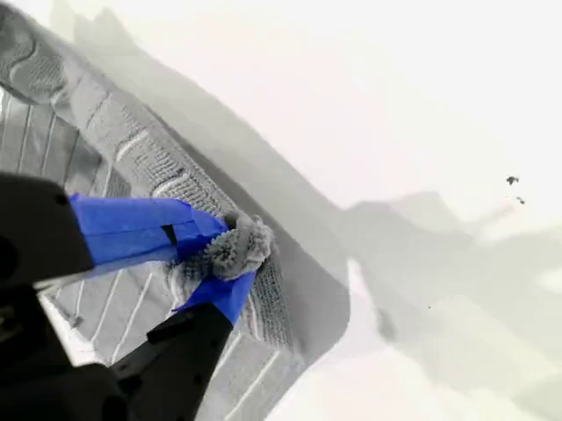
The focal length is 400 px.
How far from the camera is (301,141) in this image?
16.8cm

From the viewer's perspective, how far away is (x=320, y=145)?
0.539ft

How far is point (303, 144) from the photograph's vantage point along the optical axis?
0.17 m
